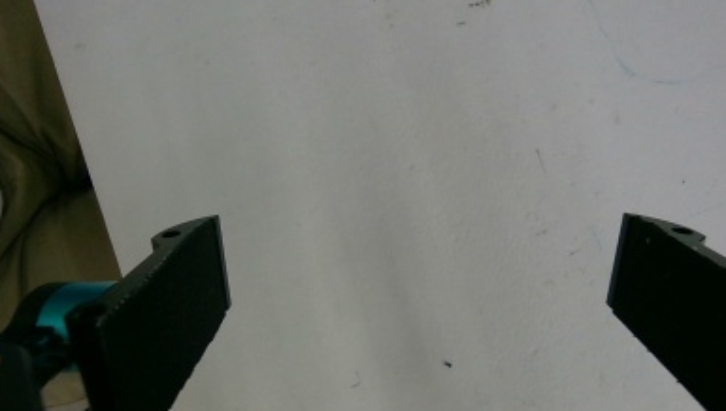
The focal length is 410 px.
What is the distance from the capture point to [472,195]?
225mm

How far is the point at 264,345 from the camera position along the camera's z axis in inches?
8.67

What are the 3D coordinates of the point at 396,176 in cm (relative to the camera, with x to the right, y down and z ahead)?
(1.9, -1.6, 22.6)

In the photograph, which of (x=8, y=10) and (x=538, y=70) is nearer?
(x=538, y=70)

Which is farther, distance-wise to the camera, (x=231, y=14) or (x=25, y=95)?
(x=25, y=95)

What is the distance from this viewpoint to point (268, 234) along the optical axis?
0.738 ft

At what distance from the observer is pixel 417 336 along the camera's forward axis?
21.9cm

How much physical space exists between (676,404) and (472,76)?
0.687 feet

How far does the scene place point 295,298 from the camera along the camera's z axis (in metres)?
0.222

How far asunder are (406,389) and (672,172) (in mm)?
190

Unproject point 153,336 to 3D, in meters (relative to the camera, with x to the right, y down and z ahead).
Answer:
(-0.035, 0.022, 0.069)

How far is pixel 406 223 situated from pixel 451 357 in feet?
0.248

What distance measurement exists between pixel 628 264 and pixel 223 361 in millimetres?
199

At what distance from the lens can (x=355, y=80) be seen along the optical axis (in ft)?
0.758

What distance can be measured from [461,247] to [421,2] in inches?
5.58

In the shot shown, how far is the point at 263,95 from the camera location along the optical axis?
0.231 metres

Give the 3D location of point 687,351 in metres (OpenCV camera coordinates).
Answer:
(0.060, 0.027, 0.074)

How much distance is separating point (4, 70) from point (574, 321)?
1.576 feet

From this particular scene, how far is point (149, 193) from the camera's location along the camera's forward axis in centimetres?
22.8

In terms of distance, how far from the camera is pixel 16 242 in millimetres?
341
